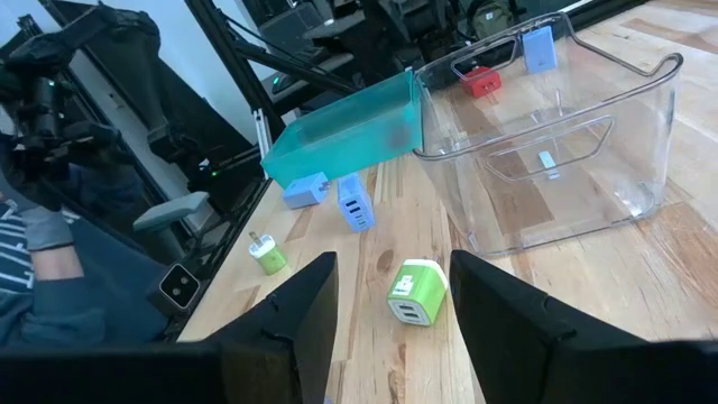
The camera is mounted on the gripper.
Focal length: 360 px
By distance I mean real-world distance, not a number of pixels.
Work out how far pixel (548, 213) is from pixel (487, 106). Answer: 31.0 cm
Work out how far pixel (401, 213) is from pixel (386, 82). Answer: 34.1 cm
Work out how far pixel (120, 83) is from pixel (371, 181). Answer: 253.8 cm
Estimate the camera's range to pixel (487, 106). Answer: 53.4 cm
